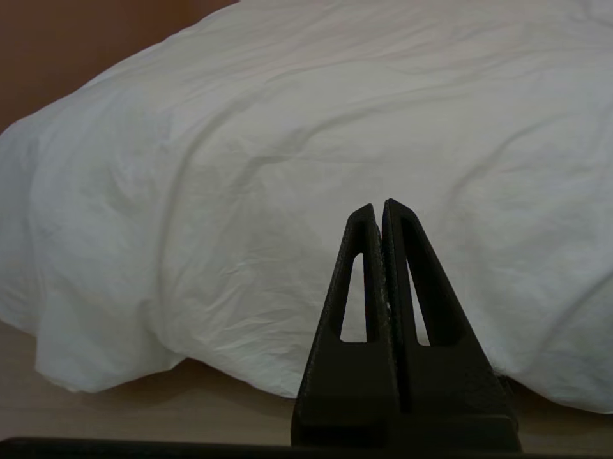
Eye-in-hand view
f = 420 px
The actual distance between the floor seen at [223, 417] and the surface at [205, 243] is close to 17.4 inches.
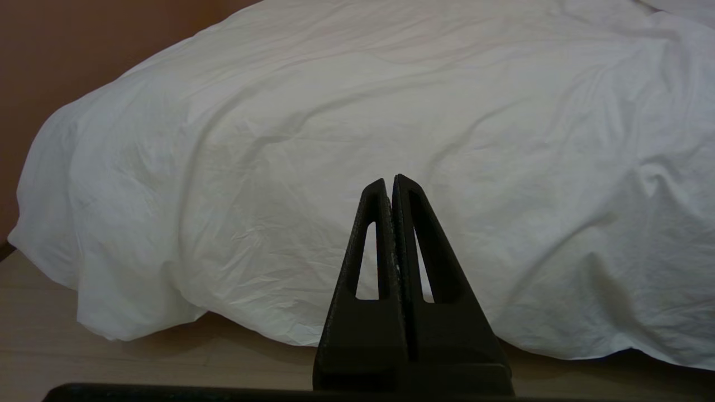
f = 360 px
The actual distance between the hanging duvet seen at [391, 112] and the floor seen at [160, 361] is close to 30.9 inches.
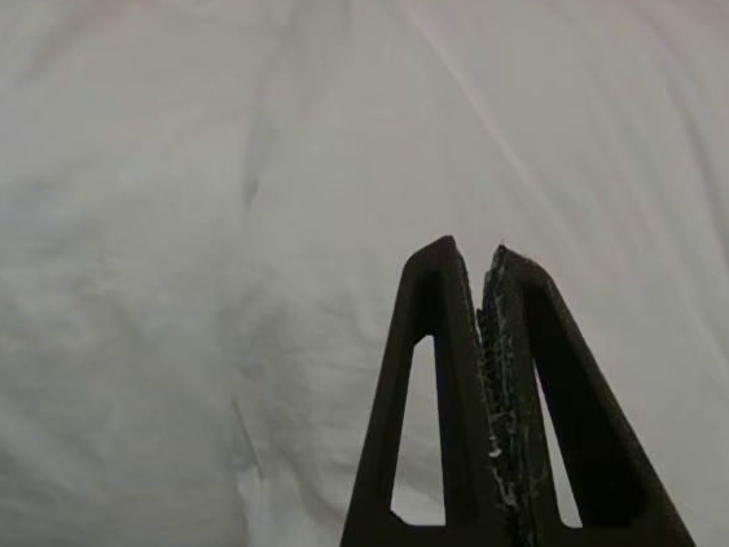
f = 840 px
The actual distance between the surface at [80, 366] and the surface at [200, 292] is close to 3.2 inches.
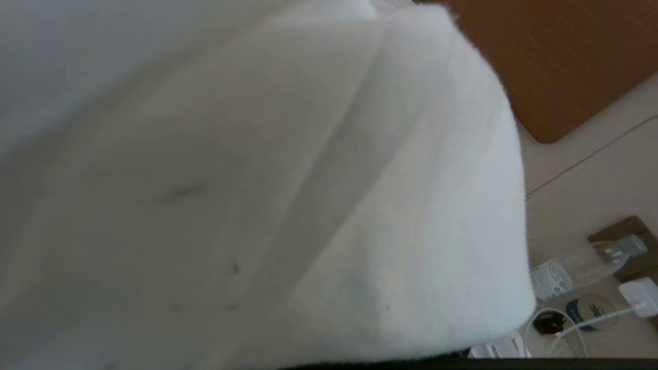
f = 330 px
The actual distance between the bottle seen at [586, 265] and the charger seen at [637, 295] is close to 3.7 inches.
